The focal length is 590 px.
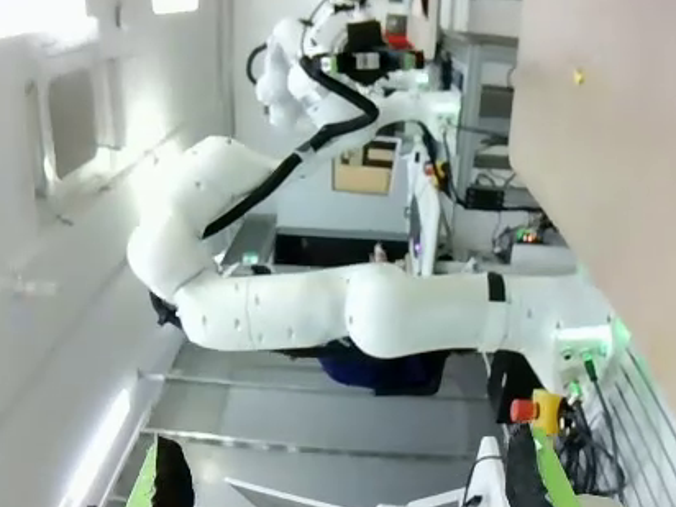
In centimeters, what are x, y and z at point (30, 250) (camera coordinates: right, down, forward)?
(-139.7, -1.9, 247.7)

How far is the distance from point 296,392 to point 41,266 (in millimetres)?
1985

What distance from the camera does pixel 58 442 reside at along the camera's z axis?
2733mm

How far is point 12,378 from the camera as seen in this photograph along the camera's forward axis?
234.7cm

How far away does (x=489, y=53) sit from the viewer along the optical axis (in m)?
2.176

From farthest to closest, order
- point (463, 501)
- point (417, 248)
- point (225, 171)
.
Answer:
point (417, 248), point (463, 501), point (225, 171)

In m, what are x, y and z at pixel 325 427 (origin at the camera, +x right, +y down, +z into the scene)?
(-0.076, 1.123, 3.758)

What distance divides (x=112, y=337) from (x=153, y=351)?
62.1cm

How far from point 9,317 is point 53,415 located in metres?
0.656

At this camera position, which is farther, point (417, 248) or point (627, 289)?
point (417, 248)

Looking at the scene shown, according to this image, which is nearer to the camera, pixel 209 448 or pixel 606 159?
pixel 606 159

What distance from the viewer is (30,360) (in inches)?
98.44

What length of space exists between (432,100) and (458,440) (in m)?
2.332

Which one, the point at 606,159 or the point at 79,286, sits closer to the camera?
the point at 606,159

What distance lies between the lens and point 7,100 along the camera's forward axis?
2.194 metres

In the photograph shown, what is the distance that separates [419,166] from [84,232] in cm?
176.5

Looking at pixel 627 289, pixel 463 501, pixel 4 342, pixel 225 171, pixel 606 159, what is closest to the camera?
pixel 627 289

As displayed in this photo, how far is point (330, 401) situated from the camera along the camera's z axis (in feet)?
12.874

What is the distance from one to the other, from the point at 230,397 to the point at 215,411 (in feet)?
0.478

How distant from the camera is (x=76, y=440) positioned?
2.922 meters

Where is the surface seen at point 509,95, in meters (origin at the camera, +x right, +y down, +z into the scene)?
(0.668, -0.613, 2.215)

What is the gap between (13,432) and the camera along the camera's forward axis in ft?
7.712

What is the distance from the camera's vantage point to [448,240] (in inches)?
103.01
